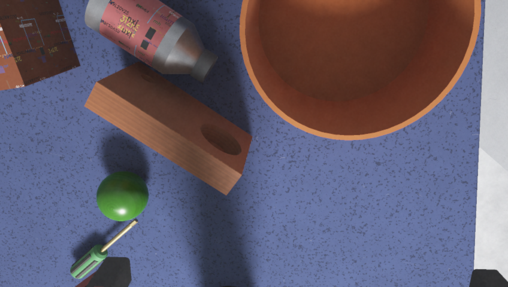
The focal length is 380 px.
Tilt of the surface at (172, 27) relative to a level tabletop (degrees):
45
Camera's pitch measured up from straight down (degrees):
23
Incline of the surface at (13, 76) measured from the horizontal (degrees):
0
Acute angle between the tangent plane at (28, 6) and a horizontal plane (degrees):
90
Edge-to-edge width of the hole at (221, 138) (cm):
4.6
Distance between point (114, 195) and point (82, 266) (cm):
15.3
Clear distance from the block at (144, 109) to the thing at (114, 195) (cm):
8.3
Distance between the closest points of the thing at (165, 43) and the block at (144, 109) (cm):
1.5
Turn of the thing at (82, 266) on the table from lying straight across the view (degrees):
43
